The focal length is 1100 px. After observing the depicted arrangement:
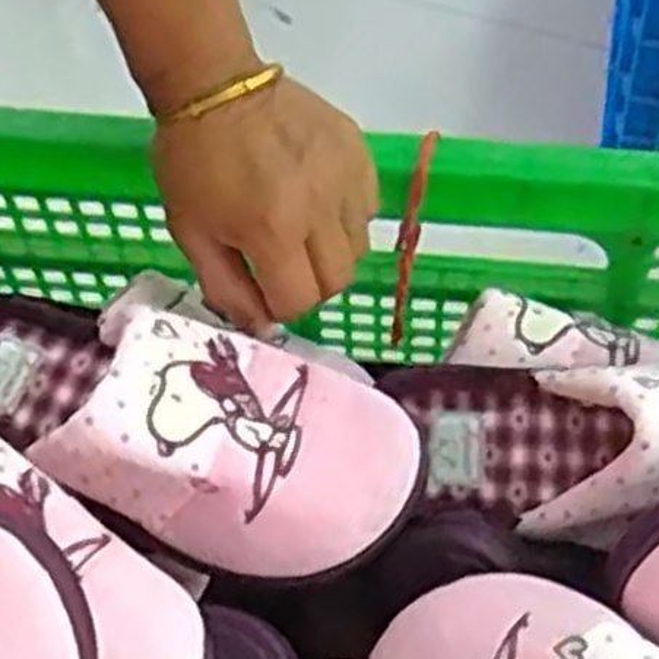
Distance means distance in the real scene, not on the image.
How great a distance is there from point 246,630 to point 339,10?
3.657ft

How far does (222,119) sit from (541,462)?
0.710 feet

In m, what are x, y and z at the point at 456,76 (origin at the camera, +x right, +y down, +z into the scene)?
(0.159, -0.316, 1.358)

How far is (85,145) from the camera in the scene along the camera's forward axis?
1.807 ft

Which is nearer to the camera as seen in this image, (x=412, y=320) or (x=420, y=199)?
(x=420, y=199)

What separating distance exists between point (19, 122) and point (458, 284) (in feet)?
0.783

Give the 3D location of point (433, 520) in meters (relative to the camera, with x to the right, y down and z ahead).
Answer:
(0.048, 0.087, 0.501)

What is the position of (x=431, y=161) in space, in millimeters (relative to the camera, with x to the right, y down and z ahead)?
(50, -81, 526)

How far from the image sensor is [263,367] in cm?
49.2

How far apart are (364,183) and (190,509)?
166mm

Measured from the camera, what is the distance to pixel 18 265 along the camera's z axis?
2.036ft

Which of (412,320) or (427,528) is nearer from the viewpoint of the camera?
(427,528)

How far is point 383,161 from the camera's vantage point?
1.737ft

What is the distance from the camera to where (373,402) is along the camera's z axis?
49.1 cm

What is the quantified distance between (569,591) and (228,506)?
14.4cm

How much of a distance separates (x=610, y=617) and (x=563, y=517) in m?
0.065

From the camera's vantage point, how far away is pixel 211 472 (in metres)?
0.457

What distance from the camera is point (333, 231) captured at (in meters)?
0.498

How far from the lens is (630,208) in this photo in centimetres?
52.1

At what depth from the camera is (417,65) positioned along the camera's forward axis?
4.530ft
